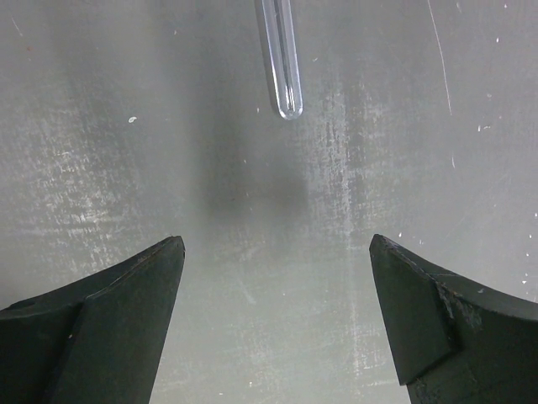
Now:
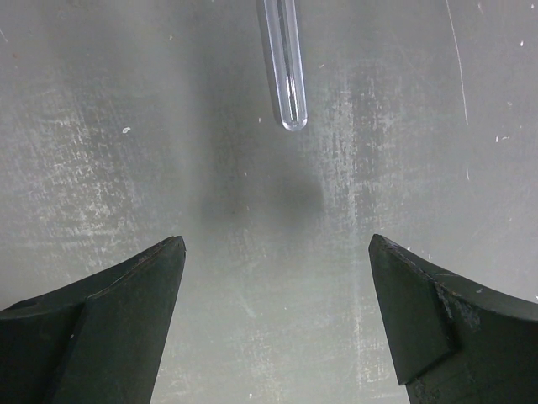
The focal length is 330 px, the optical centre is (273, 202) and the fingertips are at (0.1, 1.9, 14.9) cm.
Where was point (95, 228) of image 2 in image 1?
[100, 215]
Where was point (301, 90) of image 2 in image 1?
[297, 81]
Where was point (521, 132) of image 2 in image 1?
[501, 122]
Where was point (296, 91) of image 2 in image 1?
[292, 82]
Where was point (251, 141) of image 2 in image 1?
[250, 130]
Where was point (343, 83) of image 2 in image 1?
[335, 76]
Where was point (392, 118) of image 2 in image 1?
[382, 108]
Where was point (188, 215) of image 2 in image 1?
[190, 202]
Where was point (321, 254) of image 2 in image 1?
[317, 240]
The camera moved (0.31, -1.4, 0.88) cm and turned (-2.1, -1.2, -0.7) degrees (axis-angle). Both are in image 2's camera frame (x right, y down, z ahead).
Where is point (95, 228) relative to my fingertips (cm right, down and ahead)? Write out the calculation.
Same point in image 1: (100, 215)
Lens distortion: small
With the camera's turn undone = (100, 215) rotated by (2.1, 1.2, 0.7) degrees = (109, 201)
Disparity in y = 201 - 228 = -27 px
Pixels from centre = 201 - 202 = -1 px
Depth = (focal length * move down - pixels from centre * move ahead) / disparity = (330 * (-1.4) - (-1) * 0.88) / (-27) = (-462 - (-0.88)) / (-27) = -461.12 / (-27) = 17.1 cm
Right of the camera = (x - centre x) * depth / focal length = (95 - 273) * 17.1 / 330 = -9.2 cm
Down from the camera = (y - centre y) * depth / focal length = (228 - 202) * 17.1 / 330 = 1.3 cm
From the fingertips = (right, down, depth) - fingertips = (-9.2, 1.3, 17.1) - (0.1, 1.9, 14.9) = (-9.3, -0.6, 2.2) cm
Between the fingers? no
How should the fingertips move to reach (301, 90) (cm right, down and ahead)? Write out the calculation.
Same point in image 1: (297, 81)
Lens distortion: small
With the camera's turn undone = (297, 81) rotated by (2.1, 1.2, 0.7) degrees = (306, 67)
Disparity in y = 67 - 90 = -23 px
Pixels from centre = 67 - 202 = -135 px
Depth = (focal length * move down - pixels from centre * move ahead) / disparity = (330 * (-1.4) - (-135) * 0.88) / (-23) = (-462 - (-118.8)) / (-23) = -343.2 / (-23) = 14.9 cm
Right of the camera = (x - centre x) * depth / focal length = (301 - 273) * 14.9 / 330 = 1.3 cm
Down from the camera = (y - centre y) * depth / focal length = (90 - 202) * 14.9 / 330 = -5.1 cm
From the fingertips = (right, down, depth) - fingertips = (1.3, -5.1, 14.9) - (0.1, 1.9, 14.9) = (1.2, -7.0, 0.0) cm
Between the fingers? no
